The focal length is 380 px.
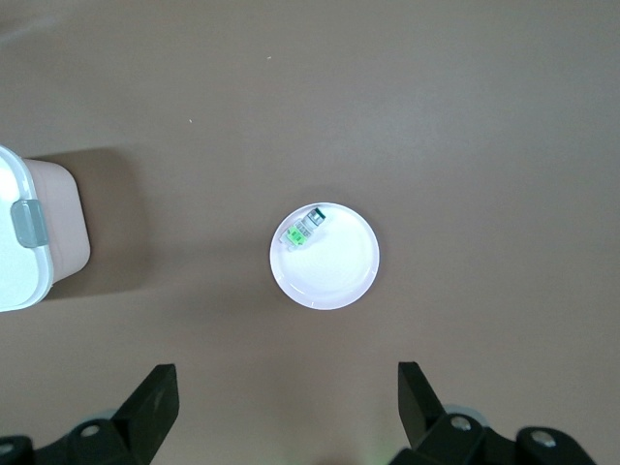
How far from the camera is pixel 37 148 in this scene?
0.653 metres

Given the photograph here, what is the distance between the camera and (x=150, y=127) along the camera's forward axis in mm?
637

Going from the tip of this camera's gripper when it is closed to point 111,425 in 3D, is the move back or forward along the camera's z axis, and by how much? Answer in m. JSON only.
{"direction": "back", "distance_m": 0.054}

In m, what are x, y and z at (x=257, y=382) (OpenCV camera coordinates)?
(-0.102, 0.276, 0.696)

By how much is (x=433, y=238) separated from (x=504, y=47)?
0.320 m

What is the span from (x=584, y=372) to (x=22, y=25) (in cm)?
113.4

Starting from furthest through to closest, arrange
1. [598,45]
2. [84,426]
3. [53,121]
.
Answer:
1. [53,121]
2. [598,45]
3. [84,426]

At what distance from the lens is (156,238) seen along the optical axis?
2.184ft

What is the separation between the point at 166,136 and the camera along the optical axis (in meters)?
0.637

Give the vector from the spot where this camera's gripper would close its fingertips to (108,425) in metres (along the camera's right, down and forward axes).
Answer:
(-0.048, -0.004, -0.056)

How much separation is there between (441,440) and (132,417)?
90mm

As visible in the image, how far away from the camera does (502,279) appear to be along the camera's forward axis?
25.19 inches

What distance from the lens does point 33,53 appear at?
630mm

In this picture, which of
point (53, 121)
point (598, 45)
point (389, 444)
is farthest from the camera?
point (389, 444)

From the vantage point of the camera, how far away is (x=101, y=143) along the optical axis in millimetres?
646

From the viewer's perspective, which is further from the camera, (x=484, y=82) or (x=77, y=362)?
(x=77, y=362)

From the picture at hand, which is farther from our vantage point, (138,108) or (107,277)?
(107,277)

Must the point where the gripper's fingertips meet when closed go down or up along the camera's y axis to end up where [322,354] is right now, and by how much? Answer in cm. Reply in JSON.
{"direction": "down", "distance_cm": 15.8}

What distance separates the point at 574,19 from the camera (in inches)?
22.56

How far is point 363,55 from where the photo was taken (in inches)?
23.58

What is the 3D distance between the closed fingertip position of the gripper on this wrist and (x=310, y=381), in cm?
56.6

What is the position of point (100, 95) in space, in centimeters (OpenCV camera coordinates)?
(-36.1, -23.6, 63.4)

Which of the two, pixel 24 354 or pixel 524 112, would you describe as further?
pixel 24 354

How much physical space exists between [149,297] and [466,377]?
592mm

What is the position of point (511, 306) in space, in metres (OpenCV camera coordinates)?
(0.346, 0.126, 0.646)

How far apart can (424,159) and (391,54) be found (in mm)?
175

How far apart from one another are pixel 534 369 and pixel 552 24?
57.2 centimetres
